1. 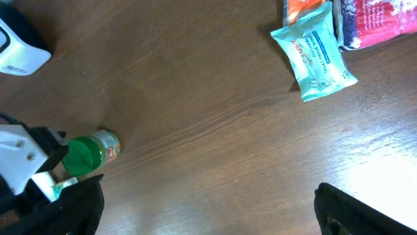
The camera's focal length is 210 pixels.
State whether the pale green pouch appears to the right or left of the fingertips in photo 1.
Right.

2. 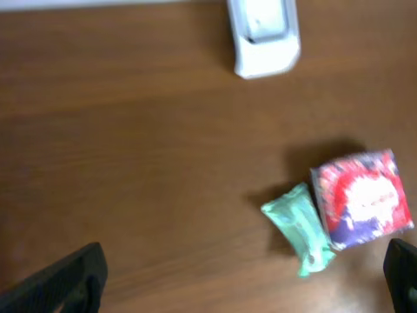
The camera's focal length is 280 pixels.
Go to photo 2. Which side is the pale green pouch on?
Right.

